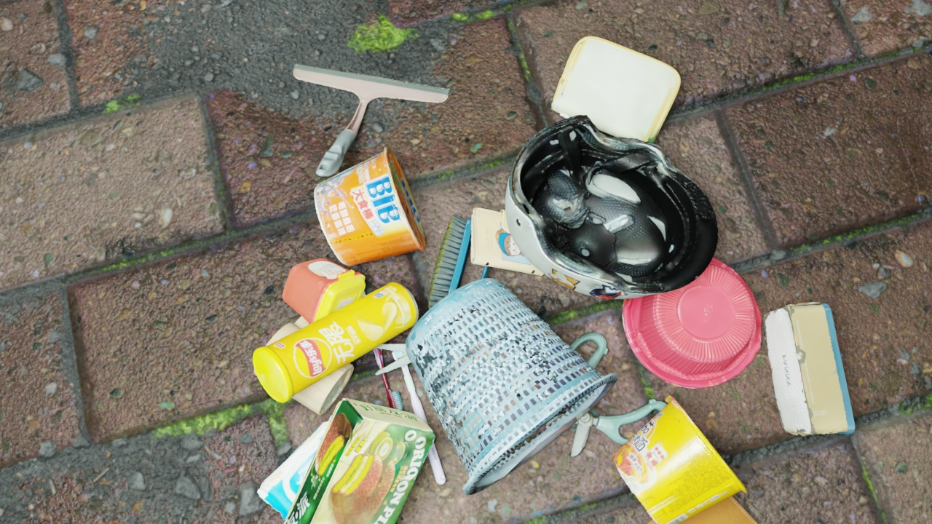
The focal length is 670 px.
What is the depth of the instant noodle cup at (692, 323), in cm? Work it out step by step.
Opposite edges: (637, 358), (756, 301)
True span parallel to the image plane ~ 17.9 cm
Span in pixels = sqrt((756 - 637)**2 + (358 - 301)**2) = 132 px
Depth = focal length * true span / span in pixels = 670 * 17.9 / 132 = 90.9 cm
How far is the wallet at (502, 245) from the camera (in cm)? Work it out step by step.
Opposite edges: (473, 209), (542, 275)
True span parallel to the image plane ~ 13.4 cm
Span in pixels = sqrt((542 - 473)**2 + (275 - 209)**2) = 95 px
Depth = focal length * true span / span in pixels = 670 * 13.4 / 95 = 94.5 cm
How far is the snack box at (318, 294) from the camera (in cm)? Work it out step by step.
Opposite edges: (290, 307), (359, 272)
True span parallel to the image plane ~ 10.5 cm
Span in pixels = sqrt((359 - 290)**2 + (307 - 272)**2) = 77 px
Depth = focal length * true span / span in pixels = 670 * 10.5 / 77 = 91.4 cm
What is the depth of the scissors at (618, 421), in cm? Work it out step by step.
Opposite edges: (580, 335), (580, 453)
True span parallel to the image plane ~ 16.1 cm
Span in pixels = 453 - 335 = 118 px
Depth = focal length * true span / span in pixels = 670 * 16.1 / 118 = 91.4 cm
